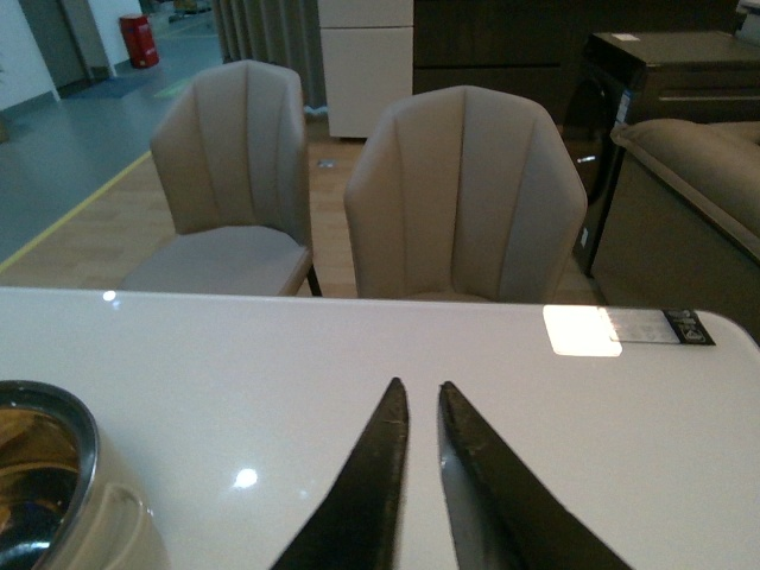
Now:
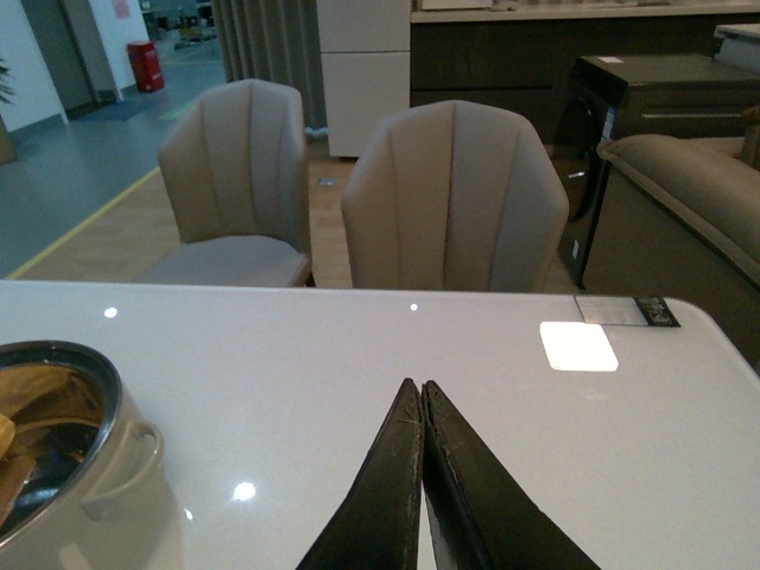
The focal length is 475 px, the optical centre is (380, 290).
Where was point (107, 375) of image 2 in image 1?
[82, 423]
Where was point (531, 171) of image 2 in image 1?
[547, 164]
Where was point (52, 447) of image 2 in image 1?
[28, 495]
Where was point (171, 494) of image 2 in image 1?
[161, 544]
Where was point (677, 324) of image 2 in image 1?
[712, 342]
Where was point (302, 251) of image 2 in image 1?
[302, 243]
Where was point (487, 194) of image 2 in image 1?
[499, 187]
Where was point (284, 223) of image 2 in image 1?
[283, 214]
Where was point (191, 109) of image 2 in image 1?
[184, 93]
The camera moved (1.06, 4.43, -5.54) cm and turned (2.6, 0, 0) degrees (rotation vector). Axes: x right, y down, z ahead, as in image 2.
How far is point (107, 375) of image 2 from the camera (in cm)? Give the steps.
Same point in image 1: (82, 423)
Lens distortion: small
Corrected for the turn = (82, 423) rotated by (-2.6, 0, 0) degrees = (78, 447)
Disparity in y = 447 - 375 = 72 px
Pixels from centre = 447 - 290 = 157 px
Depth = (focal length · move down - pixels from centre · move ahead) / disparity = (475 · 4.43 - 157 · (-5.54)) / 72 = (2104.25 - (-869.78)) / 72 = 2974.03 / 72 = 41.3 cm
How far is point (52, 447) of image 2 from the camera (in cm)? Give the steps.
Same point in image 1: (28, 495)
Lens distortion: small
Corrected for the turn = (28, 495) rotated by (-2.6, 0, 0) degrees = (21, 521)
Disparity in y = 521 - 447 = 74 px
Pixels from centre = 521 - 290 = 231 px
Depth = (focal length · move down - pixels from centre · move ahead) / disparity = (475 · 4.43 - 231 · (-5.54)) / 74 = (2104.25 - (-1279.74)) / 74 = 3383.99 / 74 = 45.7 cm
